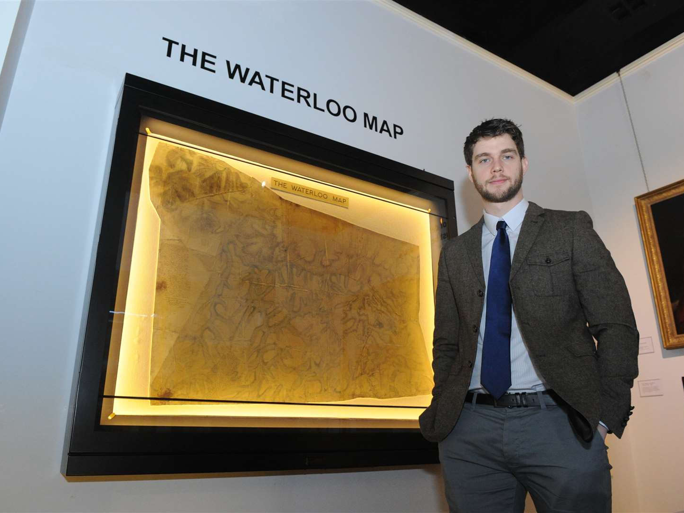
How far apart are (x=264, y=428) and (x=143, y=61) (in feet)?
5.58

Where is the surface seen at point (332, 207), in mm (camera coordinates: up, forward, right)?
(248, 2740, -50)

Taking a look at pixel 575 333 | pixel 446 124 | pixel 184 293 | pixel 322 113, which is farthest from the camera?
pixel 446 124

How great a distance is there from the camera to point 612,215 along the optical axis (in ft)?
13.5

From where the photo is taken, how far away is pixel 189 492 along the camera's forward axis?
203cm

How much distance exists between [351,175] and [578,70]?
2549 mm

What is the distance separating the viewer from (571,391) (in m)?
1.68

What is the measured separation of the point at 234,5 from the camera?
2.82 m

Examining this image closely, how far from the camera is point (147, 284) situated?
6.83ft

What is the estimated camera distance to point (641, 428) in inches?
142

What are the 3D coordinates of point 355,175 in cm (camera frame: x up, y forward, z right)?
(43, 287, 7)

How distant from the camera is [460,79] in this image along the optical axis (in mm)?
3798

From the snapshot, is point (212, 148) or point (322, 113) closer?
point (212, 148)

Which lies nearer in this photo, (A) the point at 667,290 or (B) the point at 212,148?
(B) the point at 212,148

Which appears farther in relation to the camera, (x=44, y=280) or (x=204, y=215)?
(x=204, y=215)

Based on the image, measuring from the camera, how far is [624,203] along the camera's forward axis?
13.2 ft

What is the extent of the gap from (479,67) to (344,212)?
195 cm

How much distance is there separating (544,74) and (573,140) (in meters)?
0.58

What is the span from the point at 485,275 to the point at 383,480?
1.14 m

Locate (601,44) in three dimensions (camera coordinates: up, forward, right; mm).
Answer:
(1562, 4043, 1912)

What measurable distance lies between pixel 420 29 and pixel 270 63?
1.38 m

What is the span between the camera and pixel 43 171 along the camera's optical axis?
2060 millimetres

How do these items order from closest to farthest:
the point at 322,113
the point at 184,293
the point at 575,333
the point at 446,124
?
the point at 575,333
the point at 184,293
the point at 322,113
the point at 446,124
